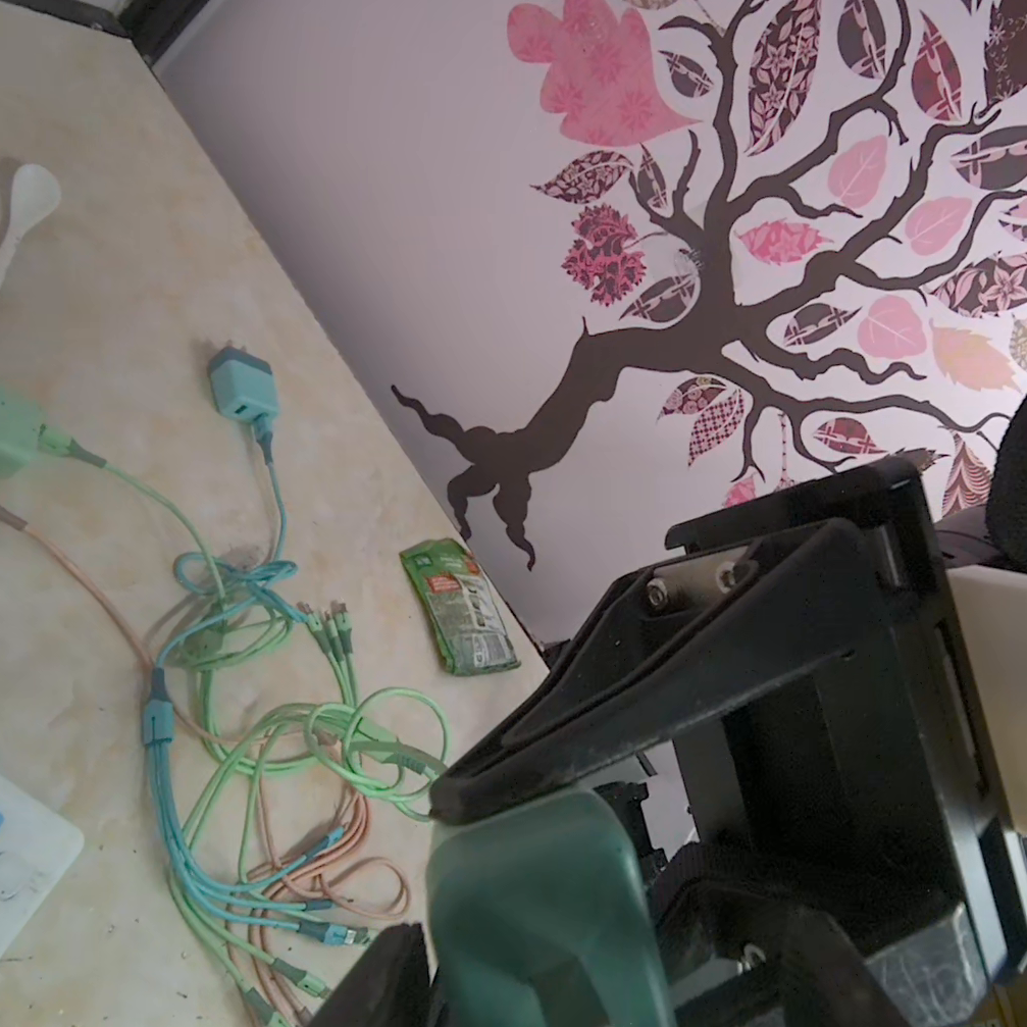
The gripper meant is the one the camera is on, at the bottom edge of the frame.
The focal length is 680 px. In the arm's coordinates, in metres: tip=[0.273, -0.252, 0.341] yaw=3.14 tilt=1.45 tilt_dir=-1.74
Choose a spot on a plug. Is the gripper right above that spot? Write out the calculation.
Plug: at (556, 1006)
Spot straight below the gripper: (596, 964)
Offset right in the picture ≈ -0.010 m
Offset up in the picture ≈ -0.009 m
Picture right, in the arm's axes = (cos(yaw), sin(yaw)) = (cos(3.14), sin(3.14)) = (-1.000, 0.002)
Picture up, in the arm's axes = (-sin(yaw), cos(yaw)) = (-0.002, -1.000)
Move = offset right × picture right + offset up × picture up = -0.010 × (-1.000, 0.002) + (-0.009) × (-0.002, -1.000) = (0.010, 0.009) m
Target = tip + move = (0.273, -0.252) + (0.010, 0.009) = (0.283, -0.243) m
Length of the move = √(0.010² + 0.009²) = 0.013 m
Lined up (within 0.02 m)? 0.013 < 0.02, so yes
